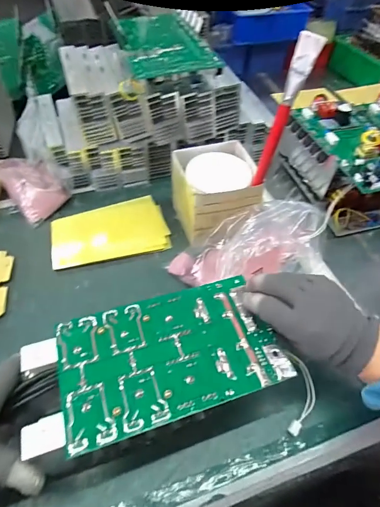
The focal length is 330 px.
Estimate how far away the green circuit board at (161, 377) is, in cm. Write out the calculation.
Endpoints: (61, 446), (290, 363)
Physical span ≈ 23.8 cm
Span in the image = √((290 − 61)² + (446 − 363)²) = 244 px
Depth = focal length × physical span ÷ span in the image = 330 × 23.8 ÷ 244 = 32.2 cm
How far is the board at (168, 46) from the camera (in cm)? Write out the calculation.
Endpoints: (130, 71), (219, 57)
Physical span ≈ 13.9 cm
Span in the image = √((219 − 130)² + (71 − 57)²) = 90 px
Depth = focal length × physical span ÷ span in the image = 330 × 13.9 ÷ 90 = 51.0 cm
